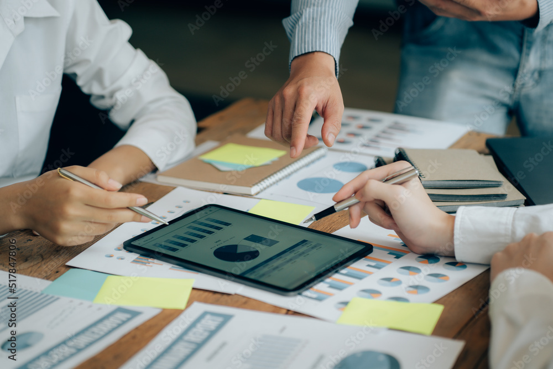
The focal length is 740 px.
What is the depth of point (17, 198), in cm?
73.7
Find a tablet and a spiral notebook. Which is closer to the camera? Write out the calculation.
Tablet: at (249, 249), depth ~ 69.3 cm
Spiral notebook: at (239, 178), depth ~ 87.6 cm
Comparison: 69.3 < 87.6
Answer: tablet
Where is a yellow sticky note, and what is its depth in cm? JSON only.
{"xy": [391, 315], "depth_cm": 61.3}
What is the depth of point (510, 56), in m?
1.112
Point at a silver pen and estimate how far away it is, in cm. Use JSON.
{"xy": [353, 201], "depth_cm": 71.6}
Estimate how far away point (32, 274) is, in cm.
68.1
